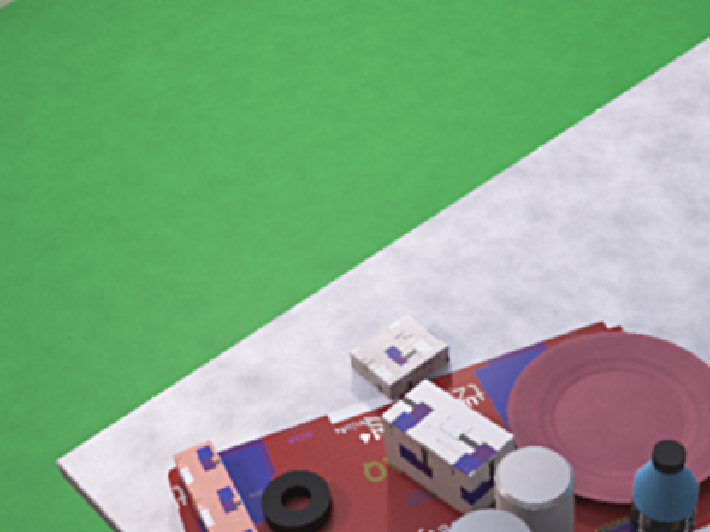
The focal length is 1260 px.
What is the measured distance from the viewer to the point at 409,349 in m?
1.412

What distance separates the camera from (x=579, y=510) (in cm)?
125.7

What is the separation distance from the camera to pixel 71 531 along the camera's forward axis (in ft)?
7.492

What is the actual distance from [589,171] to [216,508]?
70.1 cm

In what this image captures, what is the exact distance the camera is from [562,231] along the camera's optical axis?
157.5 centimetres

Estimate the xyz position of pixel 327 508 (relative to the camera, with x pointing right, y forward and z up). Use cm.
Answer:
(-2.8, 127.4, -24.5)

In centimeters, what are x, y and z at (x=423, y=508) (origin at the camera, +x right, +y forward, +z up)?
(7.0, 128.0, -24.8)

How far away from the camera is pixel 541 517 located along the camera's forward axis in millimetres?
1144

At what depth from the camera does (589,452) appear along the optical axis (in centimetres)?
130.5

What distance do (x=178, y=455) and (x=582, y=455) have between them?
420 millimetres

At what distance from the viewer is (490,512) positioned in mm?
1127

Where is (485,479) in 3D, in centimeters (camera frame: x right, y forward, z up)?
(12.9, 124.1, -21.2)

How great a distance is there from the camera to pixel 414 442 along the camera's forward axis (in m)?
1.260

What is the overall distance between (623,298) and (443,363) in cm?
23.4

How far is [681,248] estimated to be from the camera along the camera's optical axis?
60.18 inches

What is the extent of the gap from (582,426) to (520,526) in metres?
0.247
